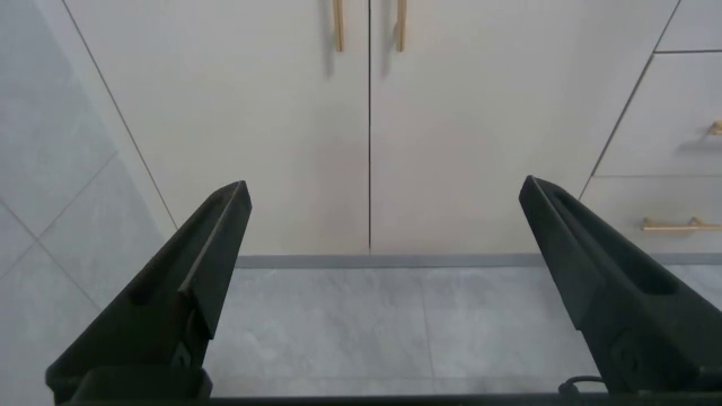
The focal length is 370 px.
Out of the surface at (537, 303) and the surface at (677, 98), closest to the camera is the surface at (677, 98).
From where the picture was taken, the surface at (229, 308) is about 88 cm away.
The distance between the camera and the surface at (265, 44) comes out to 52 cm.
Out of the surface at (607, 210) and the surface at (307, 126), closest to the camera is the surface at (307, 126).
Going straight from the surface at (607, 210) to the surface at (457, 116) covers 43 cm.
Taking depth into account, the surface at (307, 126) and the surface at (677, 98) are 61 cm apart.
